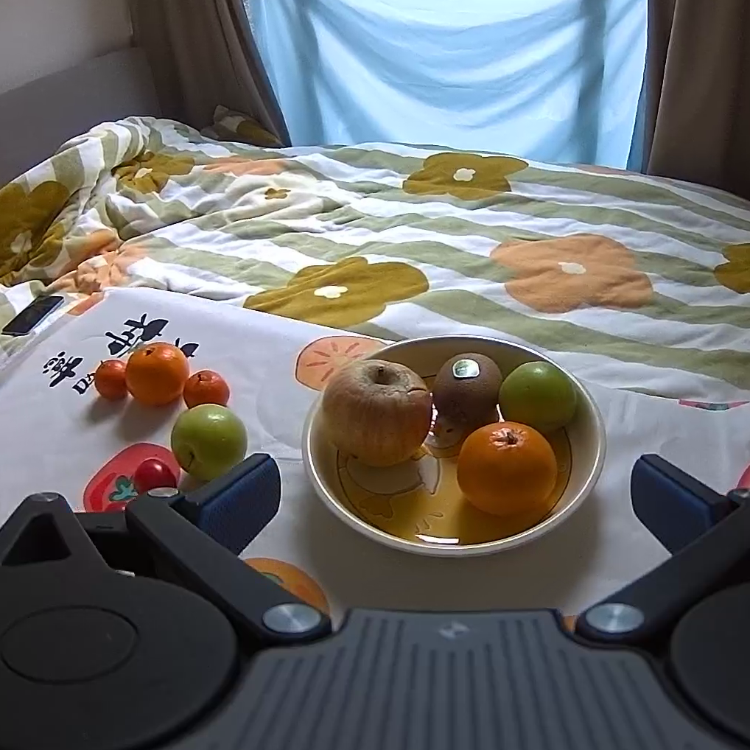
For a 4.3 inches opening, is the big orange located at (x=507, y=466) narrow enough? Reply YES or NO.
YES

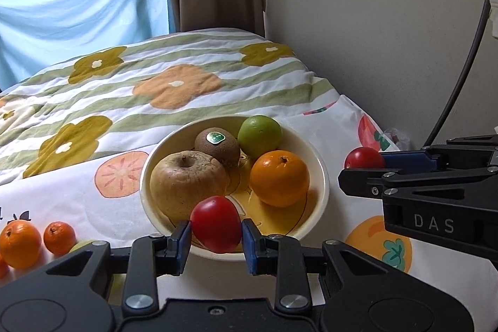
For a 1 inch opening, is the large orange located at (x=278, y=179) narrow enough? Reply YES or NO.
NO

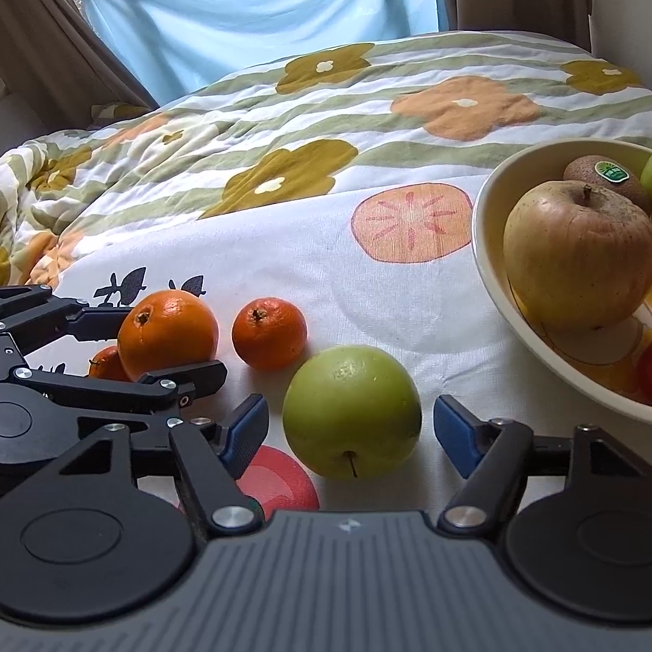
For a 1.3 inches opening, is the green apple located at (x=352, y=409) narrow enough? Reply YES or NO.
NO

